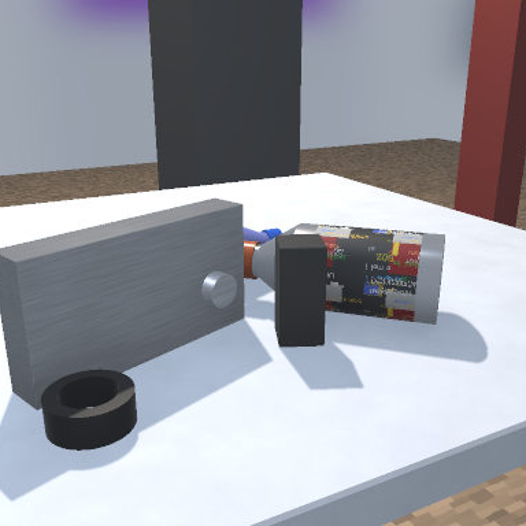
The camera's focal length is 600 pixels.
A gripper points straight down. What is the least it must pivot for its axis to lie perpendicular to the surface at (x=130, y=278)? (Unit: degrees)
90
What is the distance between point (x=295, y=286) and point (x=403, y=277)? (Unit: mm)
78
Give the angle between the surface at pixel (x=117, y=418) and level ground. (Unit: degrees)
90
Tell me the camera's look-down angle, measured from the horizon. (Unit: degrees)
19
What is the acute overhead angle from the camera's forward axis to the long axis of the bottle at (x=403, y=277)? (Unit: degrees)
72
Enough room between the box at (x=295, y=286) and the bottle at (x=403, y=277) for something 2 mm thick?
yes
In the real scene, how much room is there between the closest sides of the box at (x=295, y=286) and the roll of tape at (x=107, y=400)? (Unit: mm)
111
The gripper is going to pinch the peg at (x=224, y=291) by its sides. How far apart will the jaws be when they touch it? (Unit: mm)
24
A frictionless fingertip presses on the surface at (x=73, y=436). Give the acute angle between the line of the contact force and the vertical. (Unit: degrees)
90
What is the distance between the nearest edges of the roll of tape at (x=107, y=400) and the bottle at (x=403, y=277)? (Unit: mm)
149
